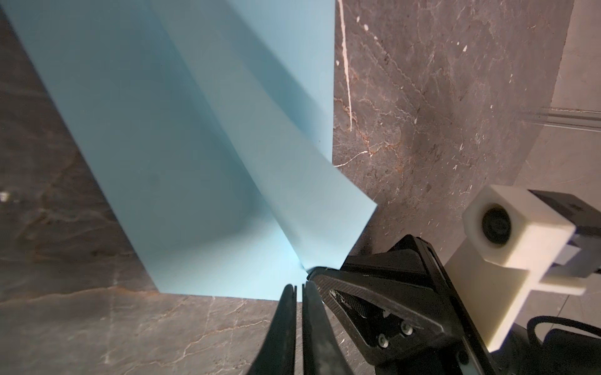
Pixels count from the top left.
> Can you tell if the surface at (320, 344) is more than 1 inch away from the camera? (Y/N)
Y.
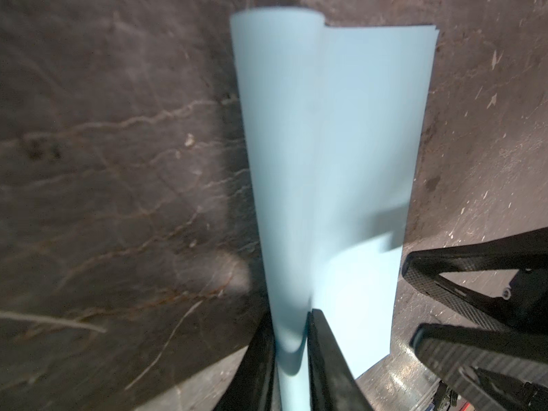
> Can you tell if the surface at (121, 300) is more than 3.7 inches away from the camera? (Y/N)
N.
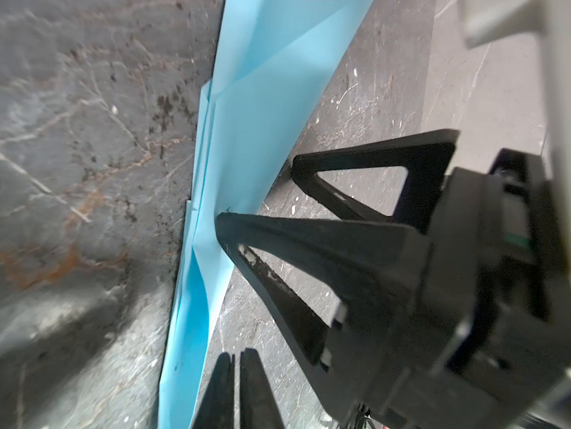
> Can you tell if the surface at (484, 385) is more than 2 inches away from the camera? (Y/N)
Y.
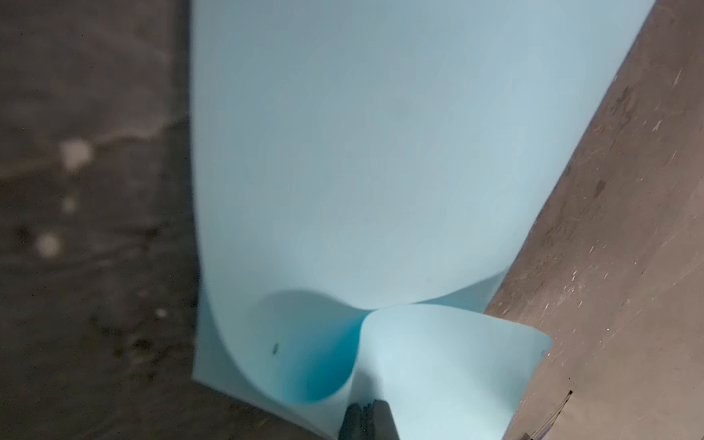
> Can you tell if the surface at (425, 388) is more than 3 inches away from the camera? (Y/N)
Y.
